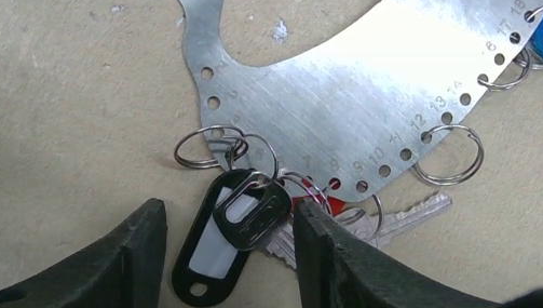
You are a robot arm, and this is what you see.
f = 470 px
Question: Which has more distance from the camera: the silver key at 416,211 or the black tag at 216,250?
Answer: the silver key

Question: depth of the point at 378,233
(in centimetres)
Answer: 17.1 centimetres

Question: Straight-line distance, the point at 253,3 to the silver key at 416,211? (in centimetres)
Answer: 9.3 centimetres

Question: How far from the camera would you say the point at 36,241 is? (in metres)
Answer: 0.141 metres

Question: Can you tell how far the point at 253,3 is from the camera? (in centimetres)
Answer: 15.5 centimetres

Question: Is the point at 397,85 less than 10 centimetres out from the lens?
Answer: no

